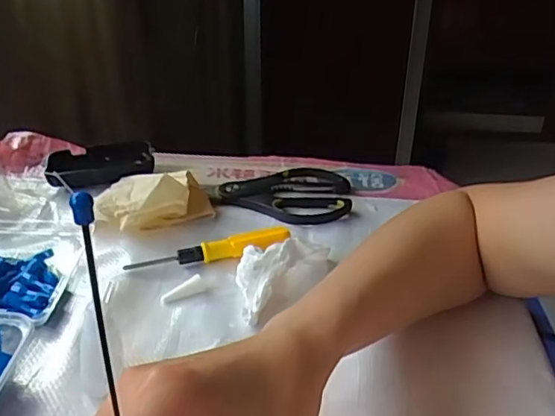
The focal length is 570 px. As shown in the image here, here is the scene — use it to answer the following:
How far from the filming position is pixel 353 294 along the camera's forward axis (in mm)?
319

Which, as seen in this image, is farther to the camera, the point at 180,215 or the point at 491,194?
the point at 180,215

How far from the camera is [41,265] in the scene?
0.47m

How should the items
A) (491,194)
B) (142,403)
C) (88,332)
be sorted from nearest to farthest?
(142,403) → (88,332) → (491,194)

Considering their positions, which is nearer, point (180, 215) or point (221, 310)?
point (221, 310)

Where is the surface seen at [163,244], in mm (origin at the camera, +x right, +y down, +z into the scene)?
(-106, 34, 526)

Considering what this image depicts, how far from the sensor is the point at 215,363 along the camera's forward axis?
0.24 m

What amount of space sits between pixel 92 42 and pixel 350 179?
1.12 m

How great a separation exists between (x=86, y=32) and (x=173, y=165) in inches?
38.16

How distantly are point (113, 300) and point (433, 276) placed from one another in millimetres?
240

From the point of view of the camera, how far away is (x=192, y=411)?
217 mm

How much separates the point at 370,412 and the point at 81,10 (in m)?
1.35

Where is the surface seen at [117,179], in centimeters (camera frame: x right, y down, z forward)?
(-16.7, -3.0, 59.1)

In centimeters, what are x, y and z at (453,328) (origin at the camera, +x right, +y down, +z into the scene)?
(13.5, 9.2, 43.3)

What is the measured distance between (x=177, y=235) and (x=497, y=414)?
31.3 cm

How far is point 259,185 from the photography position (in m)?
0.59

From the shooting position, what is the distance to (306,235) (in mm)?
530

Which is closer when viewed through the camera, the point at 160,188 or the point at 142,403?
the point at 142,403

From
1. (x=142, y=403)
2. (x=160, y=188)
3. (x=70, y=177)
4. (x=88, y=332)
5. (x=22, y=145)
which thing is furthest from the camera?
(x=22, y=145)

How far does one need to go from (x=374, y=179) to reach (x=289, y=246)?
209 millimetres

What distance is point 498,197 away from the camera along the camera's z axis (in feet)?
1.37

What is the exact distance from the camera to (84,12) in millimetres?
1432

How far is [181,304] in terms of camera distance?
1.465 ft
